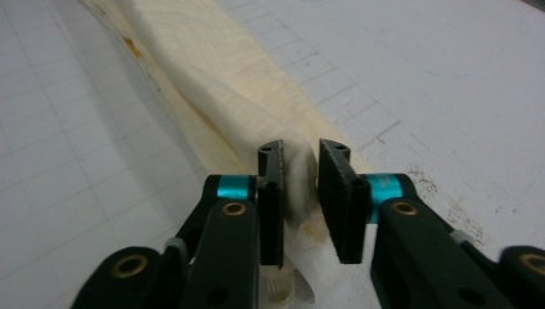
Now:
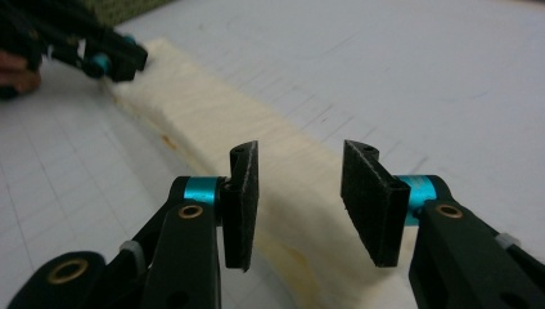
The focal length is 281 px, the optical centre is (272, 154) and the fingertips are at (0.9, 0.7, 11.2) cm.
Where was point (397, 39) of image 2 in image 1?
[399, 4]
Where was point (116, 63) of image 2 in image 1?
out of view
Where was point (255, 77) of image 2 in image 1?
[245, 4]
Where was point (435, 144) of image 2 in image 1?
[411, 111]
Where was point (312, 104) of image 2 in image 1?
[298, 47]
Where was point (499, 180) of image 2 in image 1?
[461, 156]
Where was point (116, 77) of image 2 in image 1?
out of view
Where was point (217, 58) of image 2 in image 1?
out of view
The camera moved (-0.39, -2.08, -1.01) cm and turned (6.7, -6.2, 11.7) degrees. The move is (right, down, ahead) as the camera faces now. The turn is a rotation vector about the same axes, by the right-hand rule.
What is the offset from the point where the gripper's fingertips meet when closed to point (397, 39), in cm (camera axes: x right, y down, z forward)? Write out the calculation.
Same point in image 1: (399, 4)
Lens distortion: small
With the camera's turn undone = (399, 4) rotated by (-6.7, 6.2, -11.7) degrees = (398, 13)
Shift in y = 13 − 39 = -26 px
Pixels from centre = 13 − 154 = -141 px
Depth = (focal length × move down − pixels from centre × move ahead) / shift = (281 × (-2.08) − (-141) × (-1.01)) / (-26) = (-584.48 − 142.41) / (-26) = -726.89 / (-26) = 28.0 cm
Right of the camera ≈ 12.6 cm
Down from the camera ≈ -11.5 cm
Offset = (right, down, depth) − fingertips = (12.6, -11.5, 28.0) − (0.9, 0.7, 11.2) = (11.7, -12.2, 16.8) cm
Between the fingers? no
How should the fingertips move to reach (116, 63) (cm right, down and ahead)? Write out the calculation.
Same point in image 1: out of view, so can't triangulate
Depth ≈ 24.8 cm
Right of the camera = (x − centre x) × depth / focal length = (116 − 272) × 24.8 / 281 = -13.8 cm
Down from the camera = (y − centre y) × depth / focal length = (63 − 154) × 24.8 / 281 = -8.0 cm
Offset = (right, down, depth) − fingertips = (-13.8, -8.0, 24.8) − (0.9, 0.7, 11.2) = (-14.7, -8.7, 13.6) cm
Between the fingers? no
